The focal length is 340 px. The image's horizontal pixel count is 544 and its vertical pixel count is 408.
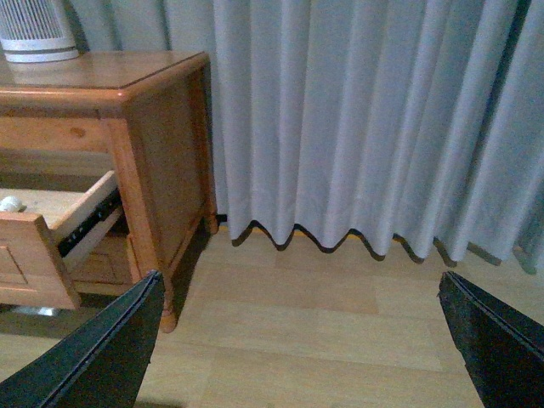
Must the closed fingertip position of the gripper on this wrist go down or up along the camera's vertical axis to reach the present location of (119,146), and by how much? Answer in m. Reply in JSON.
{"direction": "up", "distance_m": 0.110}

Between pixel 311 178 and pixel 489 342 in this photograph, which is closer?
pixel 489 342

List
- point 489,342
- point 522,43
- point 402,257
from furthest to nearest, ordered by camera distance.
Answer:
point 402,257, point 522,43, point 489,342

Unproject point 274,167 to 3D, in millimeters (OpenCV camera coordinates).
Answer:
(7, -104, 860)

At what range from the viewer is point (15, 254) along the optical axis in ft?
1.262

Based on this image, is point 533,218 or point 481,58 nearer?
point 481,58

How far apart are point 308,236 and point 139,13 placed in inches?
28.24

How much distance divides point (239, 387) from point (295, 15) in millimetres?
720

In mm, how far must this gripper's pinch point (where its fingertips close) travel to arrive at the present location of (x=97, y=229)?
493

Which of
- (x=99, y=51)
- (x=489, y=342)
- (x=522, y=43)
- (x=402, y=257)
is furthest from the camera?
(x=402, y=257)

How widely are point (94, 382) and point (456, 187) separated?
0.905m

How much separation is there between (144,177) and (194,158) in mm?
269

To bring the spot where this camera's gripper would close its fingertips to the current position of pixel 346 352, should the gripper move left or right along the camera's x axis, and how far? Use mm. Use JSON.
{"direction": "right", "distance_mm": 144}

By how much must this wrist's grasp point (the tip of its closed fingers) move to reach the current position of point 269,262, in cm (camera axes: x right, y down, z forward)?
(-1.6, 12.6, 82.7)

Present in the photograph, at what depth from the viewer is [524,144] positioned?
0.721 meters

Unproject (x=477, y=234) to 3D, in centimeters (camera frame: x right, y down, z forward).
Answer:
(54.3, 7.0, 88.8)

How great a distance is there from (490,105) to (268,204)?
561 mm

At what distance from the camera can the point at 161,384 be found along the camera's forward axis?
2.066ft

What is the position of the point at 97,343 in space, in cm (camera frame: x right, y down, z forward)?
(-3.7, 2.8, 7.0)

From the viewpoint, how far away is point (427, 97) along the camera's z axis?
697 mm

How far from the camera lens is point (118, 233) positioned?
1.868 feet

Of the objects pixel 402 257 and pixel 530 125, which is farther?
pixel 402 257

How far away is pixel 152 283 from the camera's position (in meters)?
0.092

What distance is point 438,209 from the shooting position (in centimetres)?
82.3

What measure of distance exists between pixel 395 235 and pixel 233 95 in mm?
630

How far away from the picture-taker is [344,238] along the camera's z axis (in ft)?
3.340

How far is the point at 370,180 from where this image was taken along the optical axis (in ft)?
2.795
